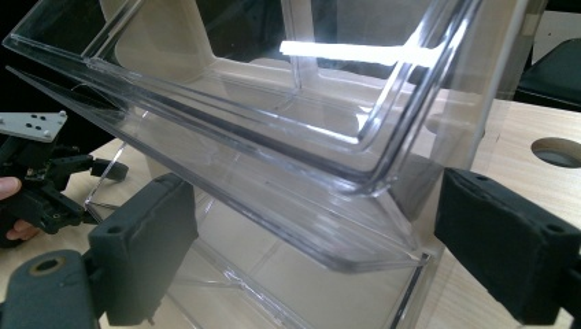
Locate the tabletop with one point. It may not be in the frame, in which case answer "can't see it". Answer: (x=558, y=150)
